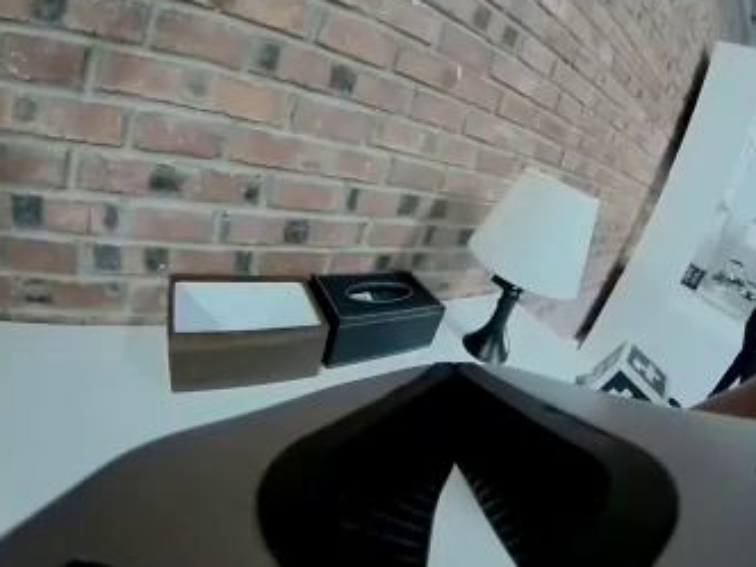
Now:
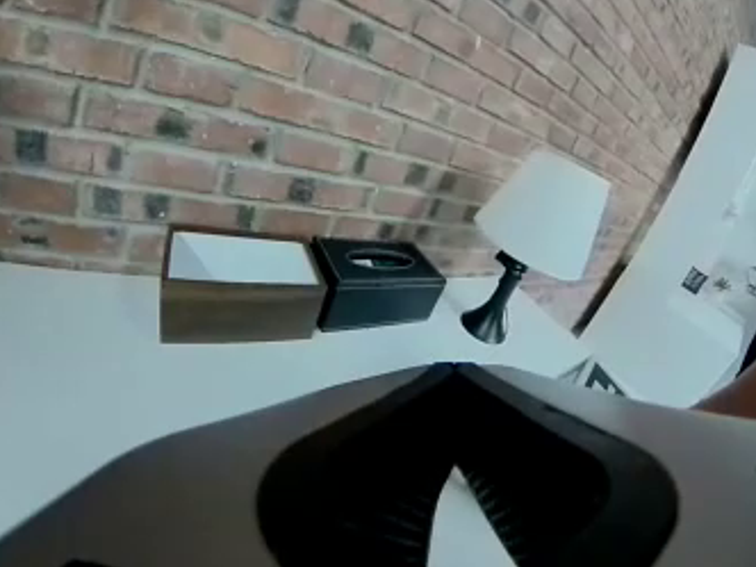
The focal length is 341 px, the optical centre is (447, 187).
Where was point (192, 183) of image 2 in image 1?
[189, 234]
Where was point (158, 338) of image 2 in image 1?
[168, 387]
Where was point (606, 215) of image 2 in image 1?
[599, 223]
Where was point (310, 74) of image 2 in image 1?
[296, 119]
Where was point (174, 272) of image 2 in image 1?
[179, 323]
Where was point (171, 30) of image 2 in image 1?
[156, 88]
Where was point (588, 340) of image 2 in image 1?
[591, 346]
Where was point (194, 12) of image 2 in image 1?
[177, 69]
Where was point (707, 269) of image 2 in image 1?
[704, 264]
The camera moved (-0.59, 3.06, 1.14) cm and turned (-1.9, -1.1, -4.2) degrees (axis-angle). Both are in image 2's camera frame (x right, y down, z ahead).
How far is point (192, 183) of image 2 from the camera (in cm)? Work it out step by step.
Match in image 1: (189, 234)
Lens distortion: too large to triangulate
Estimated depth ~ 39.4 cm
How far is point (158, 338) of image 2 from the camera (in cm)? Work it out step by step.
Match in image 1: (168, 387)
Lens distortion: too large to triangulate
Estimated depth ~ 32.5 cm
